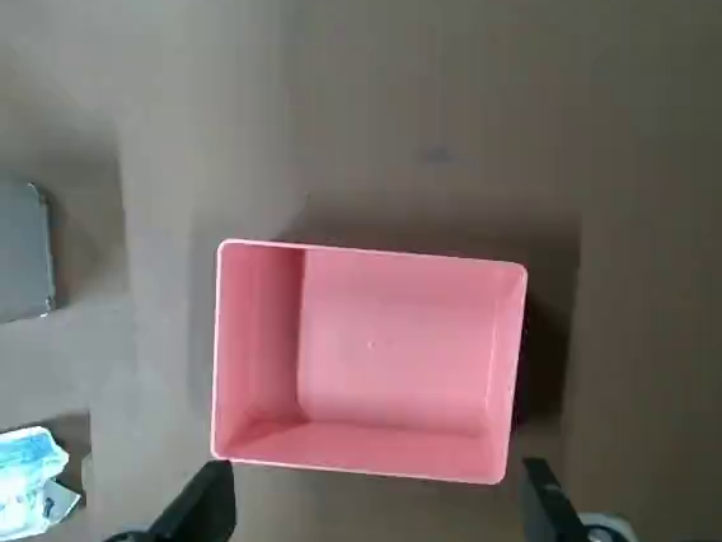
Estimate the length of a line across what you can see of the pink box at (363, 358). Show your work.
Physical span ≈ 25.7 cm
Edge pixels: (354, 471), (373, 251)
Span in pixels = √((373 − 354)² + (471 − 251)²) = 221 px
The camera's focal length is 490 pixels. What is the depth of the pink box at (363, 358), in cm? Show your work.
Depth = focal length × physical span ÷ span in pixels = 490 × 25.7 ÷ 221 = 57.0 cm
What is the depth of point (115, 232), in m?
0.610
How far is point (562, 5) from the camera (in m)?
0.571
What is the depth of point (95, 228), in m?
0.610
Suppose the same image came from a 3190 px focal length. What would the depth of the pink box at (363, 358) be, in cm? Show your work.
Depth = focal length × physical span ÷ span in pixels = 3190 × 25.7 ÷ 221 = 371.0 cm
